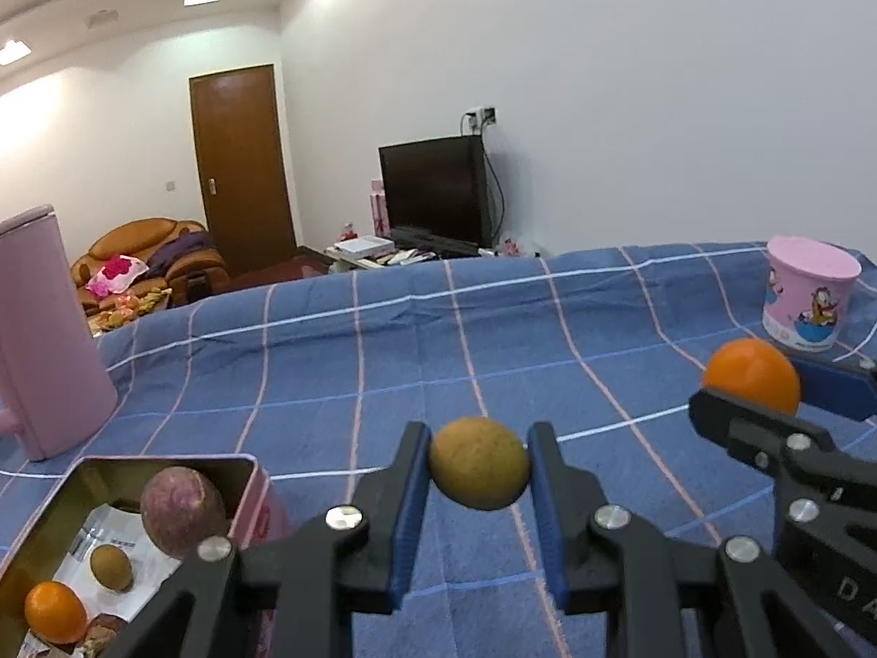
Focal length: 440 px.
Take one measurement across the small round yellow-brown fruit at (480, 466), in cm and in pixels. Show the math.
Actual size: about 2.5 cm
Endpoints: (480, 416), (480, 510)
Apparent size = 510 - 416 = 94 px
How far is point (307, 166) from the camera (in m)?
3.522
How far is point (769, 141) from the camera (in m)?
0.814
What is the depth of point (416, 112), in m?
1.987
